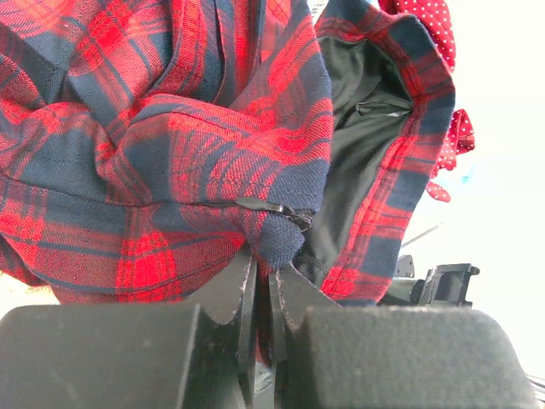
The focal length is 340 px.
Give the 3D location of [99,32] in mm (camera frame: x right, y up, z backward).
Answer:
(-107, 112, -212)

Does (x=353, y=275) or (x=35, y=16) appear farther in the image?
(x=353, y=275)

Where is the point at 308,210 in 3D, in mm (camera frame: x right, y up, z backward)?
(15, -1, -115)

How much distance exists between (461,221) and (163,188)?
0.664m

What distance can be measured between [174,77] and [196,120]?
3.69 inches

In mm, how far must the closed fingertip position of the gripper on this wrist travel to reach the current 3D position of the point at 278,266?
40

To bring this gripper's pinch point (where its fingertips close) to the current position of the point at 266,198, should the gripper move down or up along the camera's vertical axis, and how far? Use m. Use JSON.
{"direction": "up", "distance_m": 0.021}

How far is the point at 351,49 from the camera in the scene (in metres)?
0.325

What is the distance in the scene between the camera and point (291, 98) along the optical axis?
0.152 m

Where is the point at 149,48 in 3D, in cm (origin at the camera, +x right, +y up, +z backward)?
(-7.7, 10.5, -21.9)

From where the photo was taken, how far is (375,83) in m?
0.341

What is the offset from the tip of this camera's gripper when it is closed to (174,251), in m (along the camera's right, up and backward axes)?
(-0.048, -0.006, -0.031)

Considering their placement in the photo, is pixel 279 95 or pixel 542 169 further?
pixel 542 169

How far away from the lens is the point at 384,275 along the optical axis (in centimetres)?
25.9

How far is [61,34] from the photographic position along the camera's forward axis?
0.667 ft

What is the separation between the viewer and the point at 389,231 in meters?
0.280

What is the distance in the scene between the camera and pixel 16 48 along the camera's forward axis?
0.625ft

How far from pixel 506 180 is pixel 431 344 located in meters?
0.689

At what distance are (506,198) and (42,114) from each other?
0.690 meters

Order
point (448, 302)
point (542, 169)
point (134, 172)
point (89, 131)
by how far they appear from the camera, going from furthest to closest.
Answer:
point (542, 169)
point (448, 302)
point (89, 131)
point (134, 172)

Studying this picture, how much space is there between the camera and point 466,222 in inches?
25.81

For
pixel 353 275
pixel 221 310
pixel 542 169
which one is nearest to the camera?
pixel 221 310

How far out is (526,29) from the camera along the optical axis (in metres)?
0.515

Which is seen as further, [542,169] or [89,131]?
[542,169]

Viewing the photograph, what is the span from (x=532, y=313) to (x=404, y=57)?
574mm

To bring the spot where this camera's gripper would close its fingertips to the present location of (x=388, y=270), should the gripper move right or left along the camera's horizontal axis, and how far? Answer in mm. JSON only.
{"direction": "right", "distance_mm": 98}

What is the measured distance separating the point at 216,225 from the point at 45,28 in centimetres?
17.1
